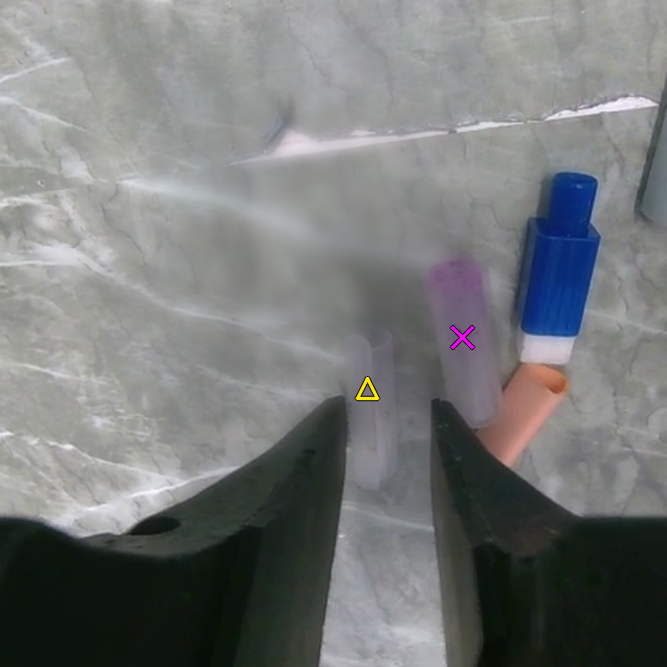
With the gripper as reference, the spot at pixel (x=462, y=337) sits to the right.
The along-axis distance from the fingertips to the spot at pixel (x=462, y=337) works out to 0.6 cm.
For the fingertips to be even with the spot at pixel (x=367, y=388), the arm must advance 0.7 cm.
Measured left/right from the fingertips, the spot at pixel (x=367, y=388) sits 0.4 cm to the left.
